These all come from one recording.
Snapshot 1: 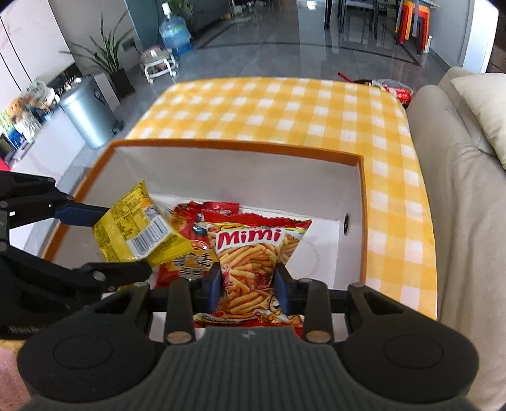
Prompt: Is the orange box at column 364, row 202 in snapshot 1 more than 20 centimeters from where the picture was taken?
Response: No.

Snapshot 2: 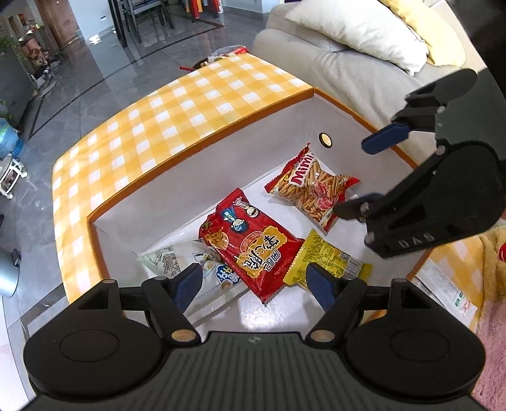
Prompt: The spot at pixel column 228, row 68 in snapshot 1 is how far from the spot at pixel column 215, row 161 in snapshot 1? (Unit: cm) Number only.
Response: 157.5

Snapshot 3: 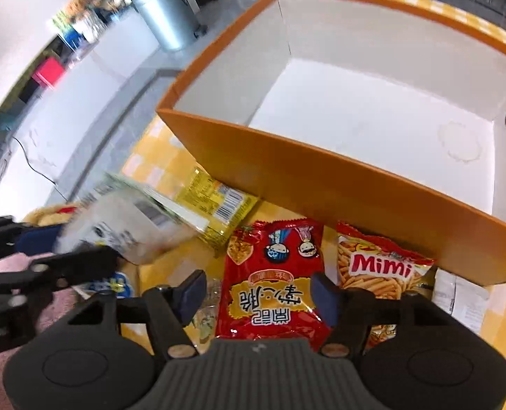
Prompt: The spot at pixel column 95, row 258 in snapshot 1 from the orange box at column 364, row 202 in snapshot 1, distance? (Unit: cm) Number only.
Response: 30.6

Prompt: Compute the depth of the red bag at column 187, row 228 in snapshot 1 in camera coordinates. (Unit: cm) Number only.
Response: 26.7

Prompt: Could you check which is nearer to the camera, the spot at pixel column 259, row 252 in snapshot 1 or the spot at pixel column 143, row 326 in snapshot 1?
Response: spot at pixel column 143, row 326 in snapshot 1

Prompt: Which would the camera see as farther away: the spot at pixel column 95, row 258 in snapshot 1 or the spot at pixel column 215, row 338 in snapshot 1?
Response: spot at pixel column 95, row 258 in snapshot 1

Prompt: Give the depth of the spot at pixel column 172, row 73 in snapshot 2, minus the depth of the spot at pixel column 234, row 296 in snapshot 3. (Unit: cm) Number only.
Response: 113.8

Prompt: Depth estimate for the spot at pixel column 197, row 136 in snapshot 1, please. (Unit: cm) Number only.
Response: 40.7

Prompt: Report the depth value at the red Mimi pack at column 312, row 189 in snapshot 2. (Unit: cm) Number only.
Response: 26.7

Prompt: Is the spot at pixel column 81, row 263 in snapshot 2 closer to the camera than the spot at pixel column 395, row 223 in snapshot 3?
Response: No.

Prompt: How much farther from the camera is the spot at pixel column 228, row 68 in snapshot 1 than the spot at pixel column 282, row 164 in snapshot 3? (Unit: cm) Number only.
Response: 130.0

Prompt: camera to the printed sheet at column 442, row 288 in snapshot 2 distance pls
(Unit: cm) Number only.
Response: 20.5

